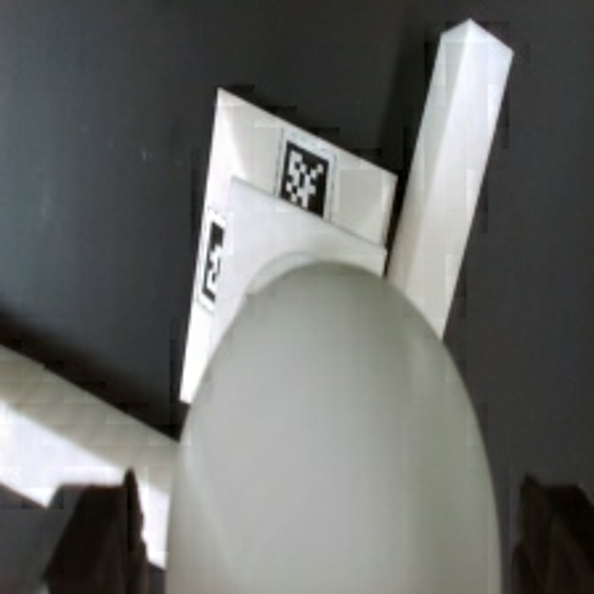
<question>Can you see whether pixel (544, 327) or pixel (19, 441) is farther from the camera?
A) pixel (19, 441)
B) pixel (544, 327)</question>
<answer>B)</answer>
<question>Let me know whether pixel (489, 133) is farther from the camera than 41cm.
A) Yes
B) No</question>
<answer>B)</answer>
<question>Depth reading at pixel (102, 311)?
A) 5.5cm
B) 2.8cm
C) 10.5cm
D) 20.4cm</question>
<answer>D)</answer>
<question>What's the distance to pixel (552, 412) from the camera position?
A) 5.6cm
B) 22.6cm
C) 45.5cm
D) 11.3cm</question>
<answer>B)</answer>
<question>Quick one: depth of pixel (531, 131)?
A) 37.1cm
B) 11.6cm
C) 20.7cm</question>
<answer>C)</answer>
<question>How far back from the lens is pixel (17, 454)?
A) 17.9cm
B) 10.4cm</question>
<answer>A)</answer>
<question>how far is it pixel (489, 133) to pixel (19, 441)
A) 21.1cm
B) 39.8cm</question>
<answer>A)</answer>
